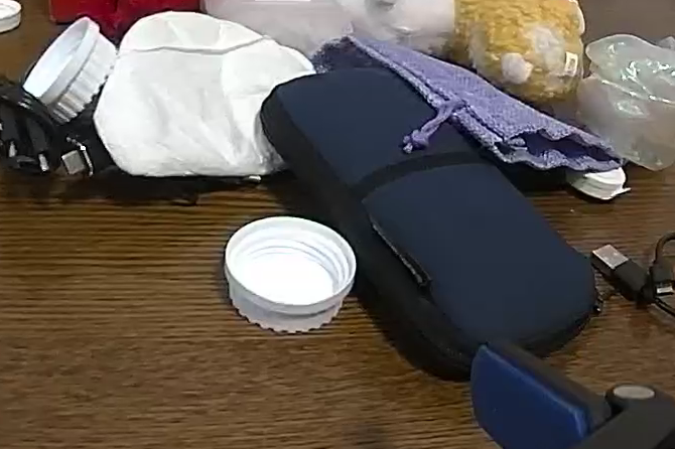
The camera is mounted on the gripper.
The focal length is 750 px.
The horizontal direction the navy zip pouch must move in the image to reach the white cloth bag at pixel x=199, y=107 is left.
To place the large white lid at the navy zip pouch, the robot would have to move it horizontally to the right in the image.
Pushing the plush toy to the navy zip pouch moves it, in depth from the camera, closer
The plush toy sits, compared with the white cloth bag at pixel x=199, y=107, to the right in the photo.
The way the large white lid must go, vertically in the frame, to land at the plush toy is up.
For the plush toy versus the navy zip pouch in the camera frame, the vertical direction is up.
